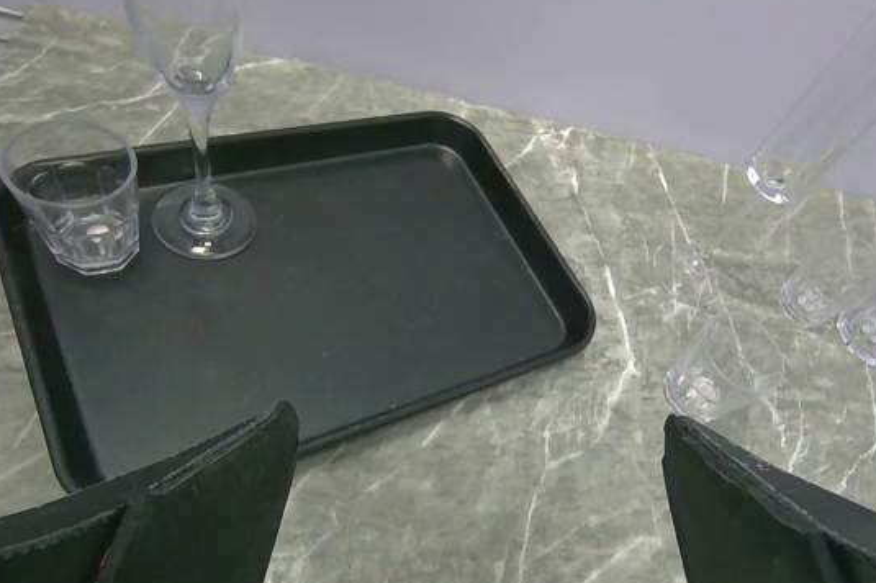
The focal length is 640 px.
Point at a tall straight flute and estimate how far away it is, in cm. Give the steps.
Position in the image: (844, 102)
Edges: (815, 79), (868, 130)
Size in pixels = √((868 − 815)² + (130 − 79)²) = 74 px
True size ≈ 4.7 cm
Depth = focal length × true size ÷ size in pixels = 640 × 4.7 ÷ 74 = 40.6 cm
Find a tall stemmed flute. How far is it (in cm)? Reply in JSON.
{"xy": [200, 133], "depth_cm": 36.8}
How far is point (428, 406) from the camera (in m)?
0.41
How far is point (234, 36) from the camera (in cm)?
31.9
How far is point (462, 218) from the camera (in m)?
0.51
